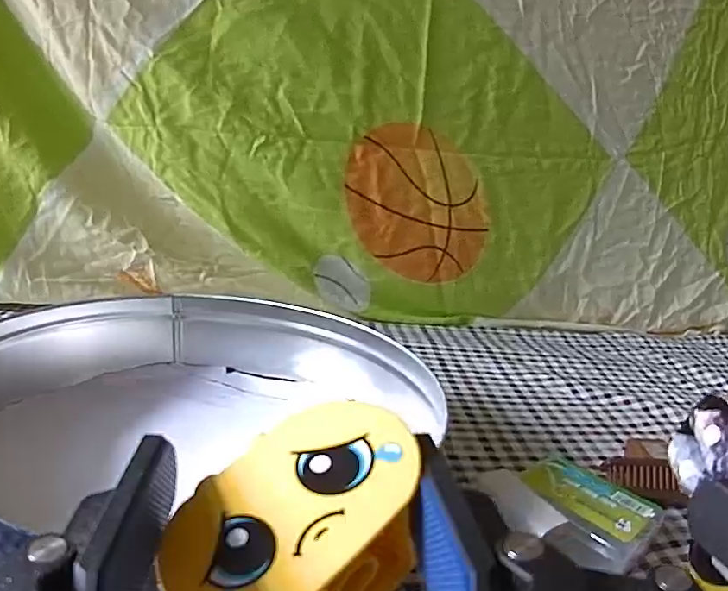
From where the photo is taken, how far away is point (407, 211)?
0.52 metres

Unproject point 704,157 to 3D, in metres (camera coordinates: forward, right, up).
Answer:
(0.562, 0.445, 0.177)

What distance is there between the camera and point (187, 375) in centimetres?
35.9

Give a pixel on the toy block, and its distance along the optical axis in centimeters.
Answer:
(301,535), 9.3 centimeters

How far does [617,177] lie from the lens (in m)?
0.55

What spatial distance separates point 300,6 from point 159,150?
0.639 ft

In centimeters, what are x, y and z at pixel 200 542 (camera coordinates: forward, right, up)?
(9.3, -3.1, -5.0)

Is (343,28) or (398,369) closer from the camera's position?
(398,369)

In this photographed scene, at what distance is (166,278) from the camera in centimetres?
51.3

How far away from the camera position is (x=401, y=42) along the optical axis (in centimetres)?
46.9

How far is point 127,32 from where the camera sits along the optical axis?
1.372 ft

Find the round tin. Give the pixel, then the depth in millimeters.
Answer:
[94,345], 335 millimeters

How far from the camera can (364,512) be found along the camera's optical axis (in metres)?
0.10

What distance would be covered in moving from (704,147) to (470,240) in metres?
0.36

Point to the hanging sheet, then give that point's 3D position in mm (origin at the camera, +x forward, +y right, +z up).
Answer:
(301,26), at (447, -51, 253)

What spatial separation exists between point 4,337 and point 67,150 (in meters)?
0.26

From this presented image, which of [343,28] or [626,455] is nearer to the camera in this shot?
[626,455]

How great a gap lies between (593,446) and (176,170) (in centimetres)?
43.4

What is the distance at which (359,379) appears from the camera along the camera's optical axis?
0.33m

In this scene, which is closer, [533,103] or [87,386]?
[87,386]
